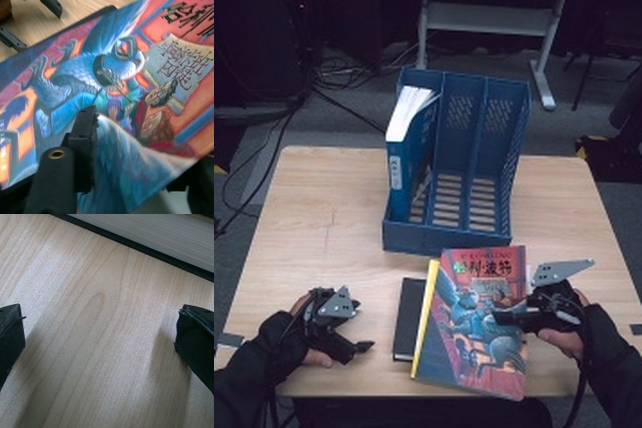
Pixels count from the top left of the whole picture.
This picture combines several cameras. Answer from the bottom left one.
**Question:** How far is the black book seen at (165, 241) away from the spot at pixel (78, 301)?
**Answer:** 6.2 cm.

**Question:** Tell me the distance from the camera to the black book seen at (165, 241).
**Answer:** 11.8 cm.

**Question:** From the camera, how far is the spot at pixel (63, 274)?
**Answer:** 11.6 cm.

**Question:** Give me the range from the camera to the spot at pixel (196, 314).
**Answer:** 8.1 cm.

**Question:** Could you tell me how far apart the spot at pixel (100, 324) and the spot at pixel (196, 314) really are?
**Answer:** 4.6 cm.

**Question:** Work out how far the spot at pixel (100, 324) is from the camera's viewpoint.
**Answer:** 10.5 cm.

